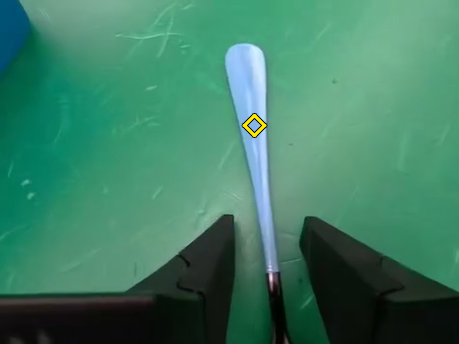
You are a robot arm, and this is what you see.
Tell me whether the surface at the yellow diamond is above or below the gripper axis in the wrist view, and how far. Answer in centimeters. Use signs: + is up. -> 3.5
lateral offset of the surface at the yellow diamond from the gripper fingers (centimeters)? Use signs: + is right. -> -0.6
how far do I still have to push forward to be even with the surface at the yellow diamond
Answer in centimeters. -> 1.2
